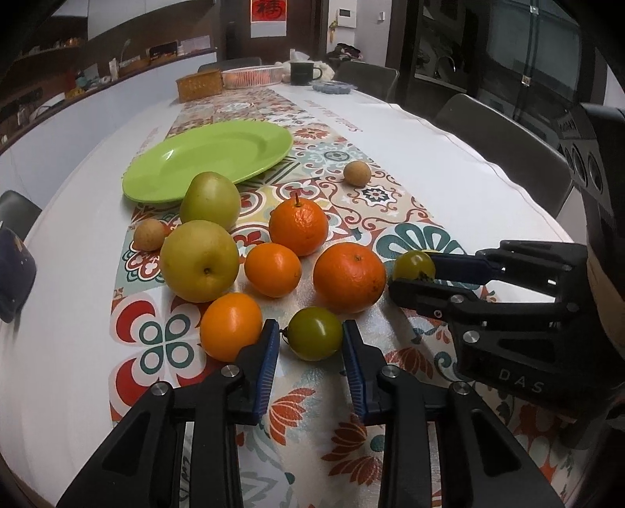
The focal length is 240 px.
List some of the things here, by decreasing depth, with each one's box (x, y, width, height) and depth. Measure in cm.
- black mug: [290, 62, 32, 24], 65.7 cm
- clear plastic container: [222, 66, 62, 23], 64.8 cm
- black chair: [334, 61, 65, 41], 60.5 cm
- brown wicker basket: [177, 70, 46, 32], 58.8 cm
- clear plastic container: [312, 81, 45, 14], 57.2 cm
- green plate: [122, 120, 171, 83], 27.2 cm
- yellow-green apple: [180, 172, 61, 59], 15.1 cm
- yellow-green apple: [159, 220, 80, 83], 11.7 cm

